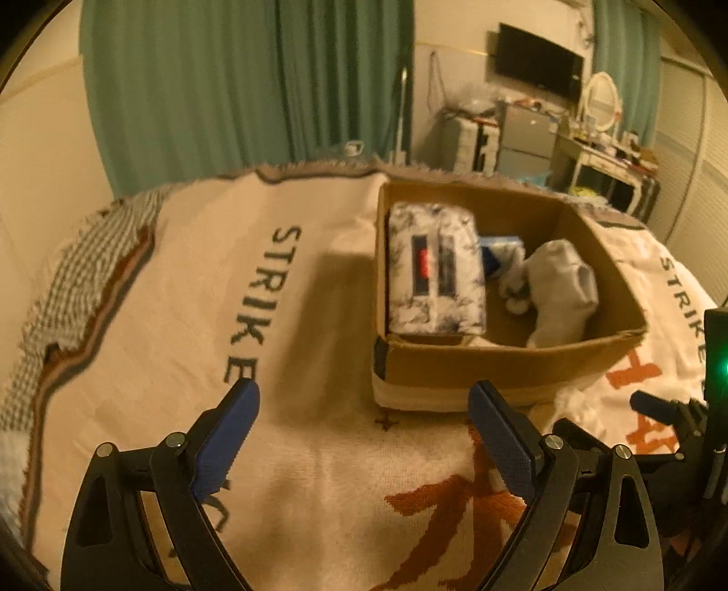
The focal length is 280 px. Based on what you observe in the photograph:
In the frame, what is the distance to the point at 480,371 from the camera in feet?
0.478

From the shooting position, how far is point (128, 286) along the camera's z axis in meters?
0.331

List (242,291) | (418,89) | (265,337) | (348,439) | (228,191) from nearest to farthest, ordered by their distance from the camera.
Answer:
(348,439)
(265,337)
(242,291)
(228,191)
(418,89)

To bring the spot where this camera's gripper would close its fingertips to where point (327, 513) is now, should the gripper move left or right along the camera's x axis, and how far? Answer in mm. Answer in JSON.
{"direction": "left", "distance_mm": 25}

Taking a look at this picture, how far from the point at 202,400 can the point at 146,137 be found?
36.48 inches

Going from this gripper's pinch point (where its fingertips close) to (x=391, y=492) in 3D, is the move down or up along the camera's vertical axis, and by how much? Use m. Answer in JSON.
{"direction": "down", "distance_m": 0.107}

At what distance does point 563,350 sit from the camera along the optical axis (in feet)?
0.424

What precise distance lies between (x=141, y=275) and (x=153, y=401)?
0.516 ft

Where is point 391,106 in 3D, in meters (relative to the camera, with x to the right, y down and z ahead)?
(0.216, -1.408, 1.617)

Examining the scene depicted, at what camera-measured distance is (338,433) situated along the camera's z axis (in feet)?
0.687

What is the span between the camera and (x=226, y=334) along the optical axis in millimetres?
276

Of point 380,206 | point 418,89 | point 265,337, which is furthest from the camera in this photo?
point 418,89

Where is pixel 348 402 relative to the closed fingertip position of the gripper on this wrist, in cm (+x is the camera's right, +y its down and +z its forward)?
(-1.0, 4.6, 9.5)

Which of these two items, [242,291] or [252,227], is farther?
[252,227]

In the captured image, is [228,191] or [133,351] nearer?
[133,351]

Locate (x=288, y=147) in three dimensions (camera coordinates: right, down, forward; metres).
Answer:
(-0.545, -1.196, 1.829)

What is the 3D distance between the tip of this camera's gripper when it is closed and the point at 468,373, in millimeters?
64

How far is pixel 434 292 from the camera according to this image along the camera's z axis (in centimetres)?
22.0

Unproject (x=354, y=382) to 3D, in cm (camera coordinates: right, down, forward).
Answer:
(-0.6, 6.6, 23.6)

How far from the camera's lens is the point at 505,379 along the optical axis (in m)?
0.151

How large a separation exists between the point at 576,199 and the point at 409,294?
1.906ft

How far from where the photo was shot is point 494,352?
0.432 feet

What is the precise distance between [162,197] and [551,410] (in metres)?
0.718

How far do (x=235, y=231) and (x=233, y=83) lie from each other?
124.9 cm

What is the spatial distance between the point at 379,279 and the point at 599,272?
215 millimetres

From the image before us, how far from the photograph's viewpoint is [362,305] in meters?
0.285

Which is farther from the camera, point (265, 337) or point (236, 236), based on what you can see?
point (236, 236)
